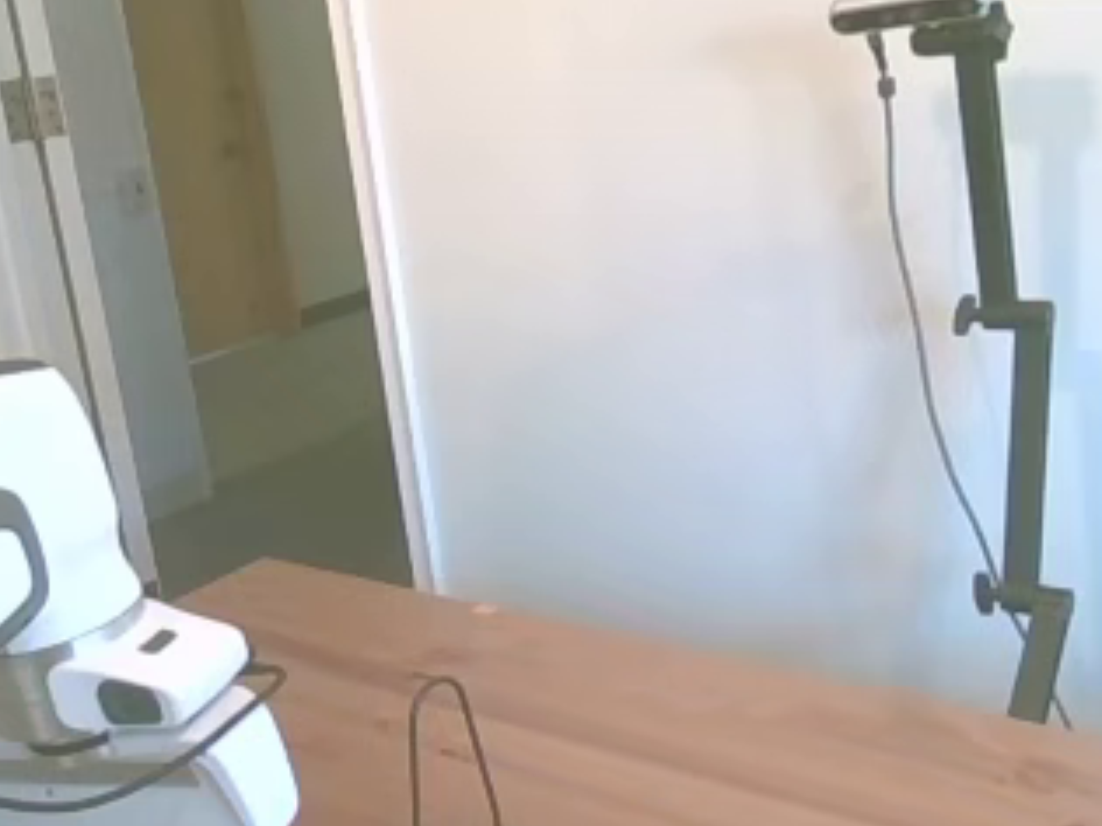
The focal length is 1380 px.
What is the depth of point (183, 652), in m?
0.656
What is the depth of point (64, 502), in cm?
63.5
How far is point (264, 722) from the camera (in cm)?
66.9
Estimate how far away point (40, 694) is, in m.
0.644
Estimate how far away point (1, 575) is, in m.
0.590
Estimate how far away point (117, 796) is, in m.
0.680
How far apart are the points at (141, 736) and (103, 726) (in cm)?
1.8
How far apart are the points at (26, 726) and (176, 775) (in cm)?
7.4
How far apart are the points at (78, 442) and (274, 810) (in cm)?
19.8
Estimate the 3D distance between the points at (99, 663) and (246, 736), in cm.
7.7
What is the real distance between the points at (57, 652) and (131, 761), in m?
0.071
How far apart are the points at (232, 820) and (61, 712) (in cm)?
9.5
